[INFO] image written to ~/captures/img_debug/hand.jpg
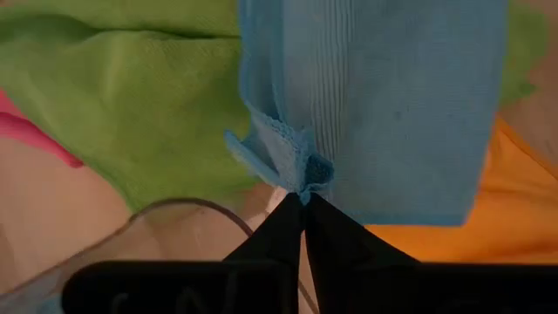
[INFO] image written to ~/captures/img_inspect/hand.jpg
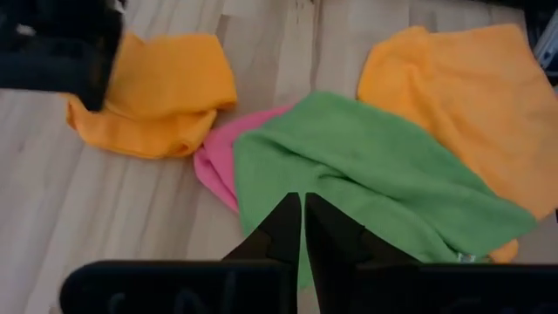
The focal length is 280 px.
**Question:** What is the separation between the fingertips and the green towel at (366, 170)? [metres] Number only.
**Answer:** 0.214

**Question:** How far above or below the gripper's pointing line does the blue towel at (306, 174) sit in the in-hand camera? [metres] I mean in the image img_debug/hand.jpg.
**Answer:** up 0.012

